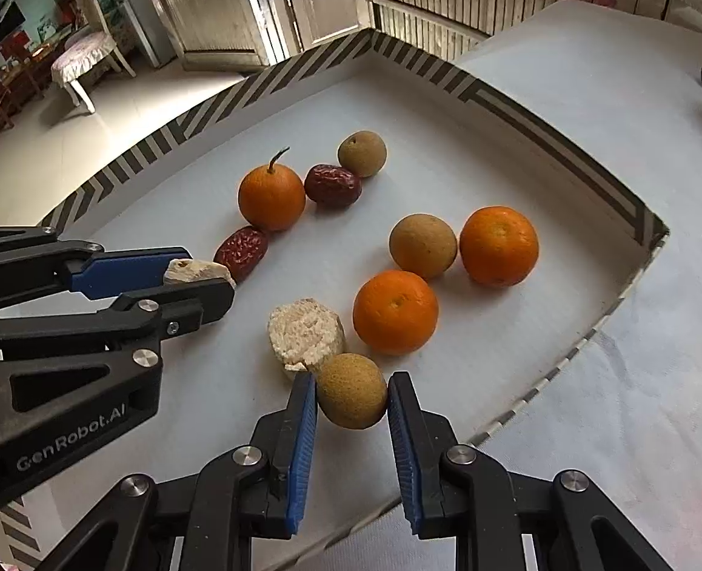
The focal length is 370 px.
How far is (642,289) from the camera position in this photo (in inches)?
5.60

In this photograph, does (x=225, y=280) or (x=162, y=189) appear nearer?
(x=225, y=280)

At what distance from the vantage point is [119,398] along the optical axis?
0.07 meters

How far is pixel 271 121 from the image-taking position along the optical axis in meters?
0.23

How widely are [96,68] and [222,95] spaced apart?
321.6cm

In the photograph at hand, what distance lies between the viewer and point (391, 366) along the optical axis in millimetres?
144

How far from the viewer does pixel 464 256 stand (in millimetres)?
145

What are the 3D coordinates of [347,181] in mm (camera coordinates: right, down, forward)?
(-1, -49, 172)

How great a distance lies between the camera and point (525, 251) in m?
0.13

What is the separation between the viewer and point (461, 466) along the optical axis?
72mm

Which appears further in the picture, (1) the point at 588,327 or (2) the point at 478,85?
(2) the point at 478,85

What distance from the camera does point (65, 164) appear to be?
5.648ft

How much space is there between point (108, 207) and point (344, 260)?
0.16 meters

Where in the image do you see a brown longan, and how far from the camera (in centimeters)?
(351,391), 11.1 centimeters

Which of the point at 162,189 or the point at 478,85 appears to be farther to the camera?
the point at 162,189

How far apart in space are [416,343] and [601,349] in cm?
8.5

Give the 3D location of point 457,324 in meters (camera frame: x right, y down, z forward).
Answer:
(0.044, 0.016, 0.148)

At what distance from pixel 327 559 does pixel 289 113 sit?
0.809 feet
